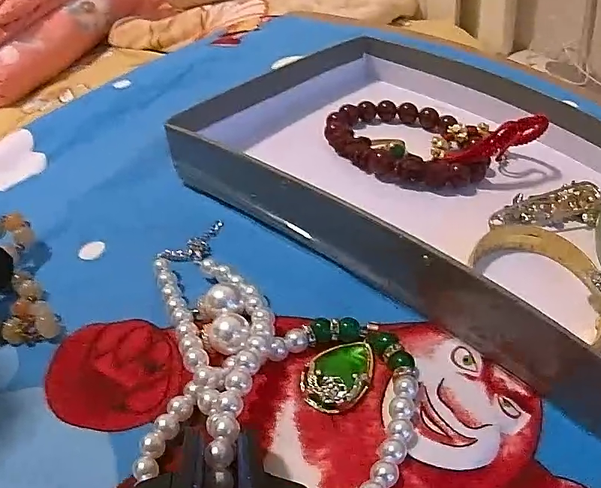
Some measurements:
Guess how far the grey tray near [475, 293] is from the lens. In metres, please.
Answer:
0.13 m.
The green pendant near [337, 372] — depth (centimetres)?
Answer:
14 cm.
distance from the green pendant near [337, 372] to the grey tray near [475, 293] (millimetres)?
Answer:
49 mm.
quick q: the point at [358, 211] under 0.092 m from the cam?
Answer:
No.
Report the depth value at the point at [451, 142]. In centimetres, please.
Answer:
23 cm.
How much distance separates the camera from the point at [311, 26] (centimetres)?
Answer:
40 cm.
